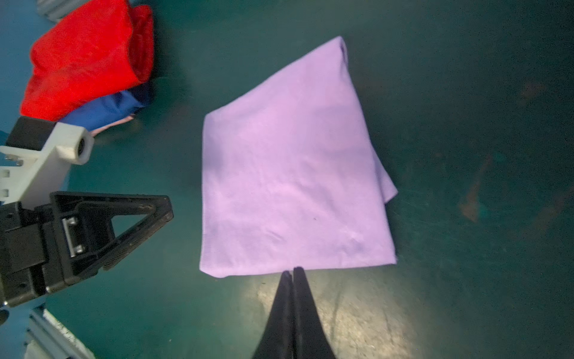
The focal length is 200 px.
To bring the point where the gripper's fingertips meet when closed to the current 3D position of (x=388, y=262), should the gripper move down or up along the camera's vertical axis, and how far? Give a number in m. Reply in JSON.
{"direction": "down", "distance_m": 0.038}

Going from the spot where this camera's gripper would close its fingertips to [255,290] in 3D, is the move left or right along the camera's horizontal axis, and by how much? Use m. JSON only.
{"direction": "left", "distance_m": 0.040}

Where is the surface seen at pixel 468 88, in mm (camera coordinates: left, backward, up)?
(-172, -191, 69)

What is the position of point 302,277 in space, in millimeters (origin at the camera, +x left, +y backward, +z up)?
(-6, -84, -43)

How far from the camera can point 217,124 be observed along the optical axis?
308mm

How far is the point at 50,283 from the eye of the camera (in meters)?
0.140

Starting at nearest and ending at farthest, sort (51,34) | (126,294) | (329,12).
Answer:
(329,12) < (126,294) < (51,34)

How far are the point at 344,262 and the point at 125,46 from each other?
0.467m

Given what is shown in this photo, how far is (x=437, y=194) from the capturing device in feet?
0.625

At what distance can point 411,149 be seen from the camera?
204 mm

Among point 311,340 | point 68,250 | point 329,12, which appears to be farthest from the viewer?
point 329,12

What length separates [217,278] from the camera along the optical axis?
11.03 inches

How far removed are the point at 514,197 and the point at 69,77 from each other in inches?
24.62

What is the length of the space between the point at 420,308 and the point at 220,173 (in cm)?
26.8

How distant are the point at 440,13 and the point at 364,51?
7.8cm

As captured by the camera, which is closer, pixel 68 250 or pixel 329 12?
pixel 68 250

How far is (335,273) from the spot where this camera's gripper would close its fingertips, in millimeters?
146

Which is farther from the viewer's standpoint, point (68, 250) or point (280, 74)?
point (280, 74)

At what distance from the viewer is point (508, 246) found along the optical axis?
0.546 ft

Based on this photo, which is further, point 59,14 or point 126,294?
point 59,14

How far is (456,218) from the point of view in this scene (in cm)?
18.3

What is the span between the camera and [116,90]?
35.1 centimetres

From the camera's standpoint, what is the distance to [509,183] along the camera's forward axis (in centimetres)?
17.1

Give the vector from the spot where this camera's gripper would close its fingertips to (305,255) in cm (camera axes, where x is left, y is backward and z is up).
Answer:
(-2.1, -13.2, -4.3)

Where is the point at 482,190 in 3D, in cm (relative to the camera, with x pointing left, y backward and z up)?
(-17.2, -17.8, -2.0)

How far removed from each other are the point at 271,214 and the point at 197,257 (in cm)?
14.7

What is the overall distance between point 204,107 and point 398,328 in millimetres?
369
